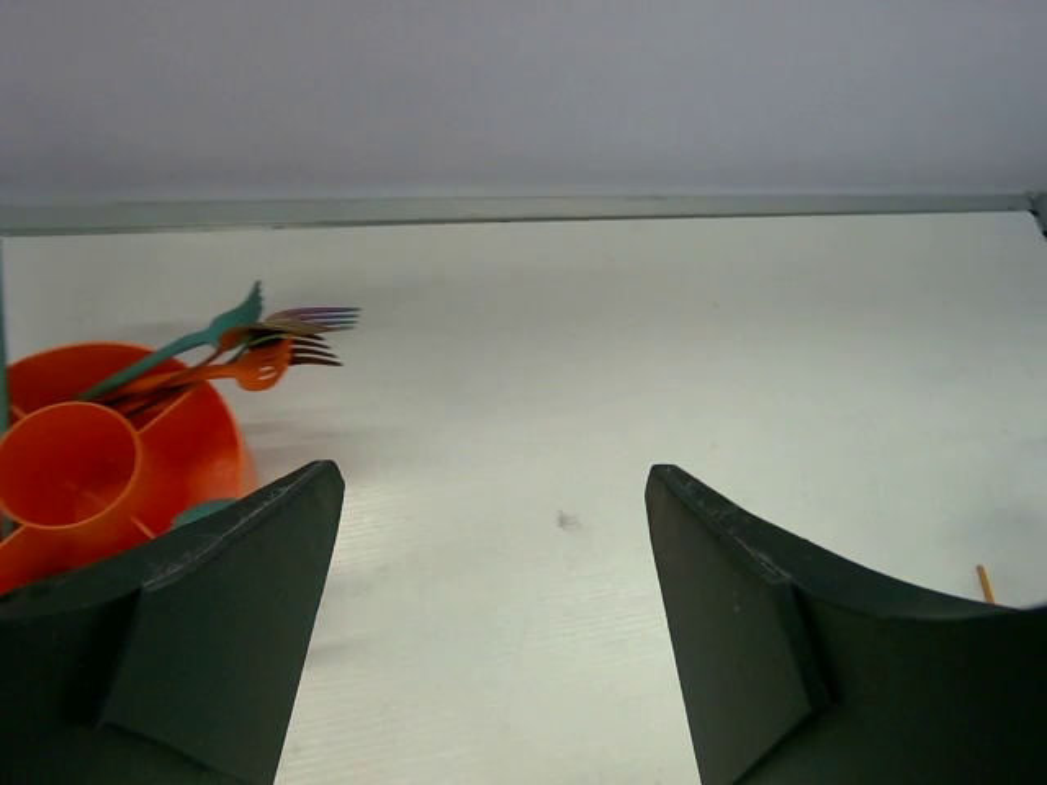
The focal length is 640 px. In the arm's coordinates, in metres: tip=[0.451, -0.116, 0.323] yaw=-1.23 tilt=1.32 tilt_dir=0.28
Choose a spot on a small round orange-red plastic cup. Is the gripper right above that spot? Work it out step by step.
Small round orange-red plastic cup: at (205, 460)
Where the gripper would land: (399, 613)
Error right in the image ≈ -0.121 m
Error up in the image ≈ 0.073 m
Image right, in the arm's axes = (cos(yaw), sin(yaw)) = (cos(-1.23), sin(-1.23)) = (0.334, -0.942)
Image up, in the arm's axes = (-sin(yaw), cos(yaw)) = (0.942, 0.334)
Move = error right × image right + error up × image up = -0.121 × (0.334, -0.942) + 0.073 × (0.942, 0.334) = (0.028, 0.138) m
Goal = tip + move = (0.451, -0.116) + (0.028, 0.138) = (0.479, 0.022) m
Length of the move = √(0.028² + 0.138²) = 0.141 m
Lined up (within 0.02 m)? 0.141 ≥ 0.02, so no
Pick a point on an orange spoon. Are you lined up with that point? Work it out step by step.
Orange spoon: at (246, 370)
Where the gripper would land: (399, 613)
Error right in the image ≈ -0.092 m
Error up in the image ≈ 0.092 m
Image right, in the arm's axes = (cos(yaw), sin(yaw)) = (cos(-1.23), sin(-1.23)) = (0.334, -0.942)
Image up, in the arm's axes = (-sin(yaw), cos(yaw)) = (0.942, 0.334)
Move = error right × image right + error up × image up = -0.092 × (0.334, -0.942) + 0.092 × (0.942, 0.334) = (0.056, 0.117) m
Goal = tip + move = (0.451, -0.116) + (0.056, 0.117) = (0.507, 0.001) m
Length of the move = √(0.056² + 0.117²) = 0.130 m
Lined up (within 0.02 m)? 0.130 ≥ 0.02, so no
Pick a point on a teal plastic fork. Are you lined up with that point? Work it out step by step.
Teal plastic fork: at (180, 342)
Where the gripper would land: (399, 613)
Error right in the image ≈ -0.132 m
Error up in the image ≈ 0.118 m
Image right, in the arm's axes = (cos(yaw), sin(yaw)) = (cos(-1.23), sin(-1.23)) = (0.334, -0.942)
Image up, in the arm's axes = (-sin(yaw), cos(yaw)) = (0.942, 0.334)
Move = error right × image right + error up × image up = -0.132 × (0.334, -0.942) + 0.118 × (0.942, 0.334) = (0.067, 0.164) m
Goal = tip + move = (0.451, -0.116) + (0.067, 0.164) = (0.518, 0.048) m
Length of the move = √(0.067² + 0.164²) = 0.177 m
Lined up (within 0.02 m)? 0.177 ≥ 0.02, so no
